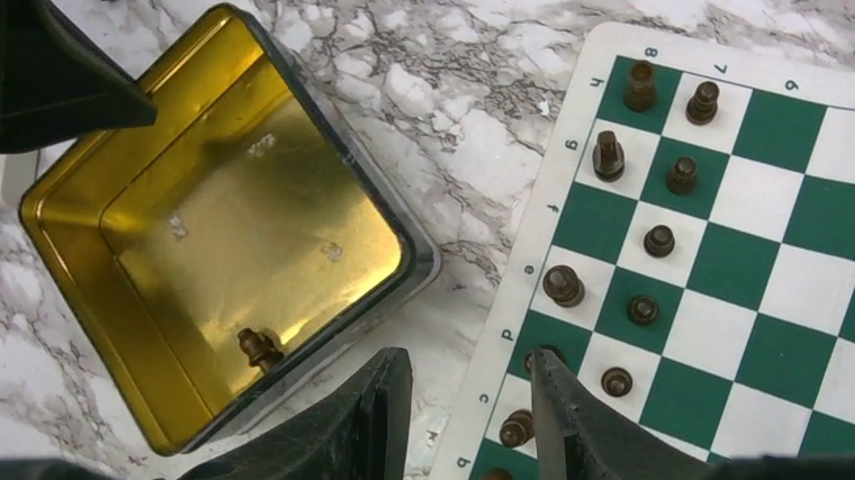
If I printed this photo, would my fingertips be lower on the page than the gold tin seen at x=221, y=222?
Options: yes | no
yes
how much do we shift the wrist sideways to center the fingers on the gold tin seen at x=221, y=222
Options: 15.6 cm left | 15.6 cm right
15.6 cm left
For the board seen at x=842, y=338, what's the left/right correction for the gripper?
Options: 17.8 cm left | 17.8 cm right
17.8 cm right
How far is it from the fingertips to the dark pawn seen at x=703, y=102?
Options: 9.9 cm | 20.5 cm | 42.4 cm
20.5 cm
